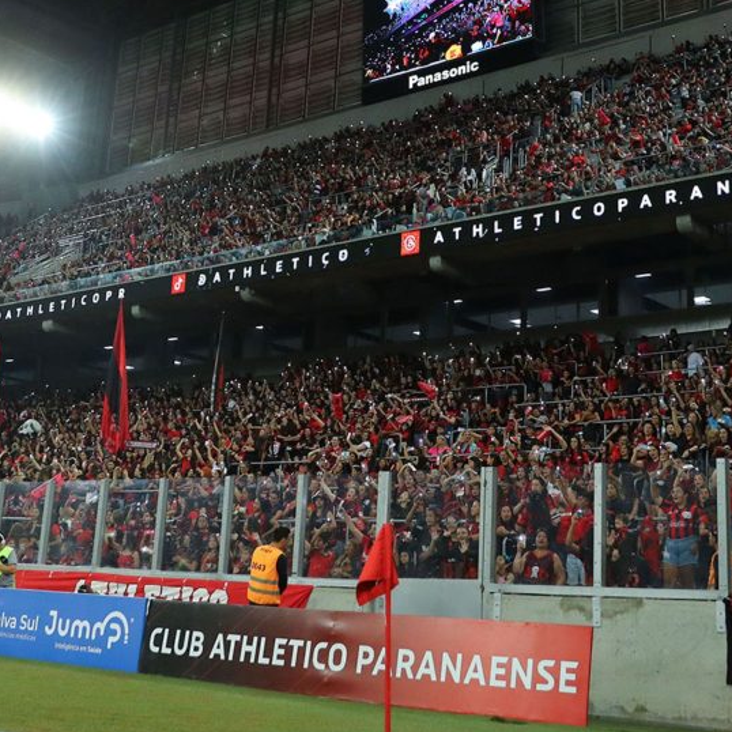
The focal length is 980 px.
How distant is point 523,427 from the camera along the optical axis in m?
18.4

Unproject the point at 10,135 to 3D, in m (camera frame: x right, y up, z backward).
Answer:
(-15.32, 9.94, -42.56)

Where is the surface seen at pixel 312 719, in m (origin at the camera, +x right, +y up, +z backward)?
(-0.49, -3.20, -8.93)

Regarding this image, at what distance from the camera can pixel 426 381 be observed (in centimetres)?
2214

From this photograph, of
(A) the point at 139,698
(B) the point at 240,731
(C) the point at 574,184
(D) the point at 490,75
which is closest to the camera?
(B) the point at 240,731

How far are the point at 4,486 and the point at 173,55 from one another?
24.9 metres

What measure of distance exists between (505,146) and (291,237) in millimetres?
5909

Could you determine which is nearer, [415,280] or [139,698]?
[139,698]

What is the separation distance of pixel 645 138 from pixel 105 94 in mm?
26017

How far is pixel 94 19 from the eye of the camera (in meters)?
40.5

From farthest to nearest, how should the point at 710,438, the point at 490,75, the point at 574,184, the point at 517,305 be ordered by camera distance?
the point at 490,75 → the point at 517,305 → the point at 574,184 → the point at 710,438

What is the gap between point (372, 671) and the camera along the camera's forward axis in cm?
1050

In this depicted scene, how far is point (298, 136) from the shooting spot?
3381 cm

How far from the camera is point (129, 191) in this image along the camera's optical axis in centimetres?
3566

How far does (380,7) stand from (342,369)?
42.8 ft

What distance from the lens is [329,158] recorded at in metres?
30.0

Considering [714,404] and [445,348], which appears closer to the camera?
[714,404]

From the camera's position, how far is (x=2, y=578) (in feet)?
51.4

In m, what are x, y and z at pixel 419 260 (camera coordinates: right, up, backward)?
(1.26, 2.46, -22.94)

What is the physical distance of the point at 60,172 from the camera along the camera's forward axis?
41.1 m

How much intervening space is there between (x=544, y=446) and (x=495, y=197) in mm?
6506

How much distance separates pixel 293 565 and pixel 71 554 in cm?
479

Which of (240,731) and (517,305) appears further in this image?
(517,305)
